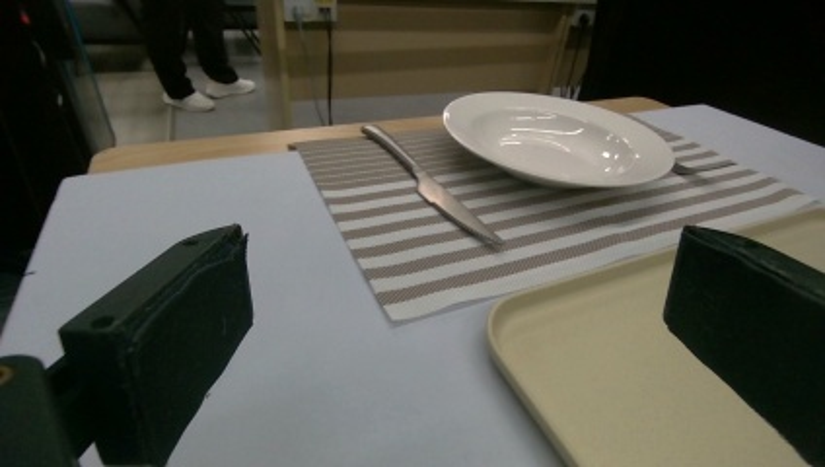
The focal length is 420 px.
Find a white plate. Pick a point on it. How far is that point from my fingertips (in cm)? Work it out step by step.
Where the fingertips would meet: at (450, 241), depth ≈ 11.2 cm
White plate: at (559, 141), depth ≈ 45.0 cm
Forward = object depth - fingertip depth = 45.0 - 11.2 = 33.8 cm
Right of the fingertips ≈ 14.7 cm
Down from the fingertips ≈ -10.1 cm
Straight-line distance = sqrt(forward^2 + right^2 + down^2) = sqrt(33.8^2 + 14.7^2 + (-10.1)^2) = 38.2 cm
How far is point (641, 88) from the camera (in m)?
1.375
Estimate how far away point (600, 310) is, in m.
0.252
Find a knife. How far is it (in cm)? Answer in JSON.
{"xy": [434, 193], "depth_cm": 35.0}
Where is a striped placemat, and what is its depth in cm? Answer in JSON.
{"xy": [571, 230], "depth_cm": 32.7}
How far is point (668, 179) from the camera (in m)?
0.413
